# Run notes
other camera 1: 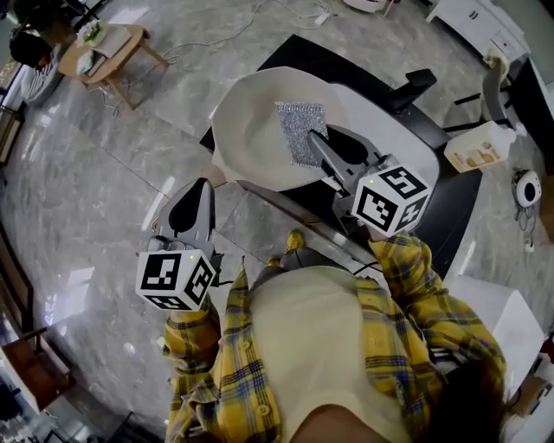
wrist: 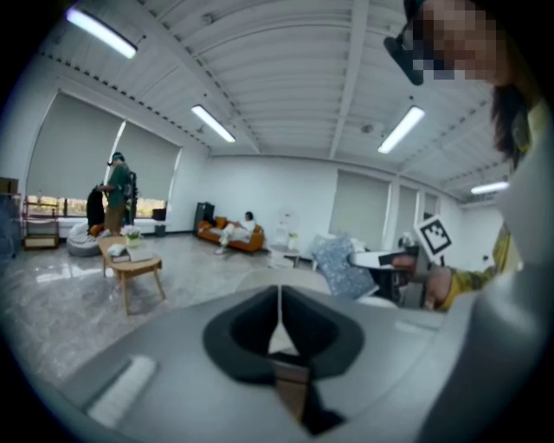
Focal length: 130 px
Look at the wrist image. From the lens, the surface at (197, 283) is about 1.40 meters away.
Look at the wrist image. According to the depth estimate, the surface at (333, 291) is 0.21 meters from the camera.
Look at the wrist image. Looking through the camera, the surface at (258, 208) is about 3.35 meters away.
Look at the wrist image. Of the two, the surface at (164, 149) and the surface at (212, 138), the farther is the surface at (212, 138).
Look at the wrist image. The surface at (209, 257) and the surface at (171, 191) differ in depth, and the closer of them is the surface at (209, 257).
